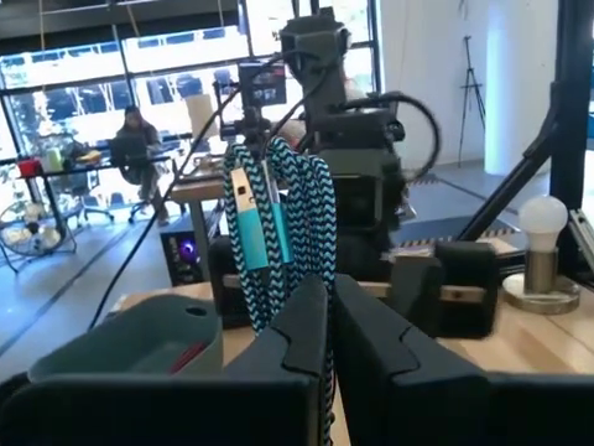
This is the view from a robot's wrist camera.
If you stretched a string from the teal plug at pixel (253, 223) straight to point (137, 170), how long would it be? around 3.77 metres
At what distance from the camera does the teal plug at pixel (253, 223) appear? around 0.11 metres
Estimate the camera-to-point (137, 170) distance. around 3.57 metres
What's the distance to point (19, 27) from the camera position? around 3.85 metres
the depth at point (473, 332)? around 0.26 metres
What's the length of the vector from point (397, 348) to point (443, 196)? around 3.97 metres
